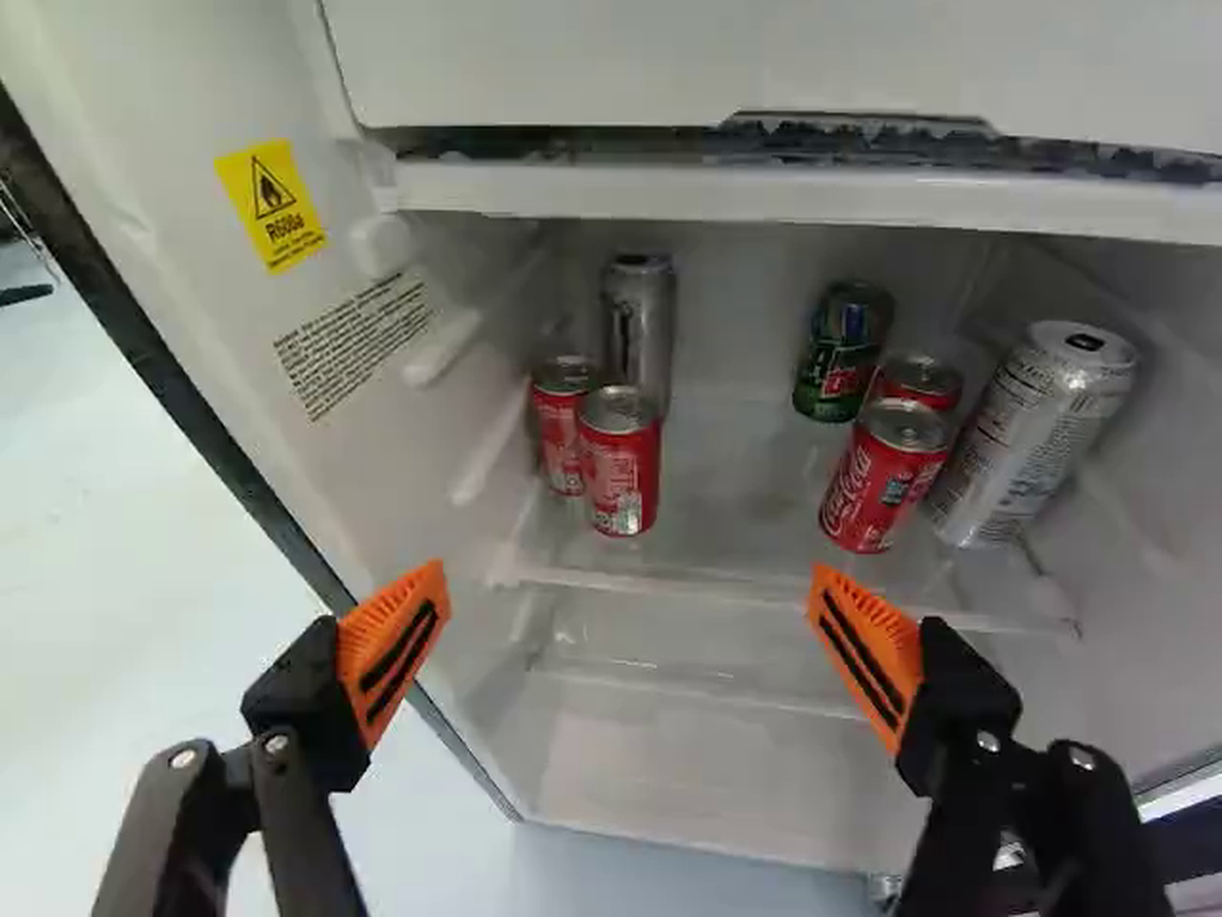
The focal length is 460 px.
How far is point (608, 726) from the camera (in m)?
0.588
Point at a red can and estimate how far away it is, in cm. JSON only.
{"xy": [621, 465], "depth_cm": 30.7}
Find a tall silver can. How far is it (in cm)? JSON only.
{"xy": [1032, 436], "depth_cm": 27.2}
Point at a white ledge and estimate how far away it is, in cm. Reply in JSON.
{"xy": [764, 188], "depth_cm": 16.0}
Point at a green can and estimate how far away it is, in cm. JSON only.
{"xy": [841, 352], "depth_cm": 40.5}
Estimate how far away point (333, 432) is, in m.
0.174
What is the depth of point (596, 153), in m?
0.171
